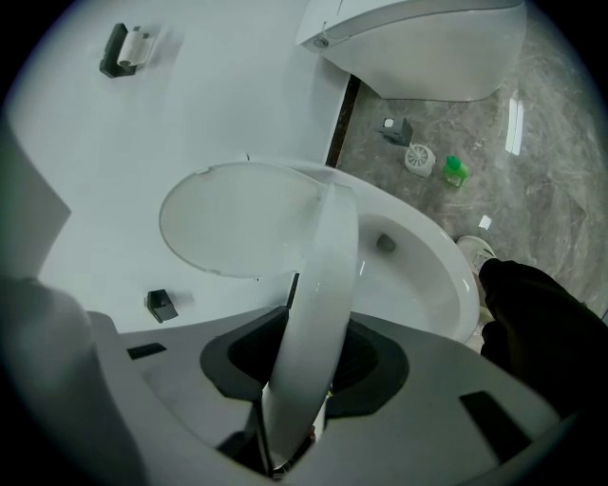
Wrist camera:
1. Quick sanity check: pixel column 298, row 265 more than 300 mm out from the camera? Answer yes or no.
yes
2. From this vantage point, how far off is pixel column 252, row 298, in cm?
103.2
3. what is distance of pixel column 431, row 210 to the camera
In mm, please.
464
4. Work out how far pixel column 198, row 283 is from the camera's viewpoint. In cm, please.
68.8
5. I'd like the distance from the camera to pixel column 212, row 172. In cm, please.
25.4
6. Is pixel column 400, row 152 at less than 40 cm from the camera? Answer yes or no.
no
